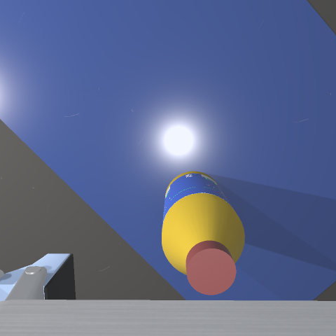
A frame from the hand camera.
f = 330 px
The bottle near (201, 233) is less than 0.4 meters from camera, true? Return JSON. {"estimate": true}
camera to the spot at pixel (113, 122) distance pls
In metres, please. A rough figure will do. Return JSON. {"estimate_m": 0.37}
Need depth of the spot at pixel (35, 68) from the camera. In metres, please. A rough figure will do. Return JSON. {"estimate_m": 0.36}
